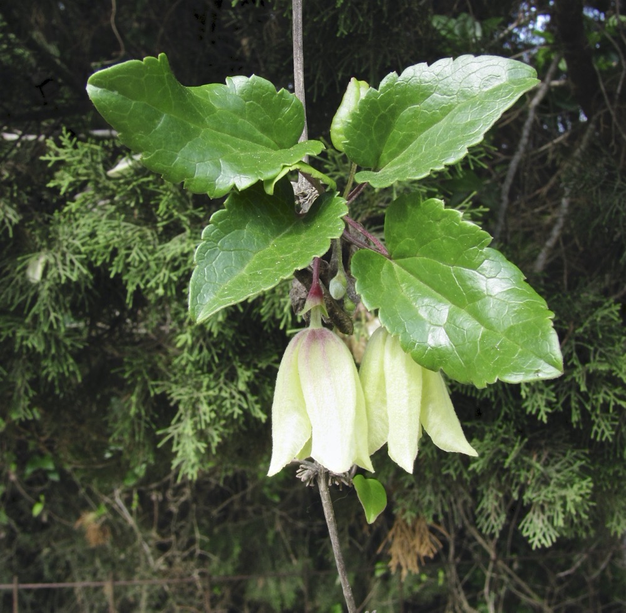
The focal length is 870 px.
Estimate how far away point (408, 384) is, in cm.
22.8
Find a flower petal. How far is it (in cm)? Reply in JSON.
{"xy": [329, 397], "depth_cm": 22.8}
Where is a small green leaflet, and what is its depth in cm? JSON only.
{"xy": [201, 124], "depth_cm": 22.5}
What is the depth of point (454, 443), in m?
0.234
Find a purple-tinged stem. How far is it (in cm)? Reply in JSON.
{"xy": [367, 235], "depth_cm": 23.7}
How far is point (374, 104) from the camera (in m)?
0.234
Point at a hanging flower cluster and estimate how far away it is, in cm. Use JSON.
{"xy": [356, 404], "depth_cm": 23.1}
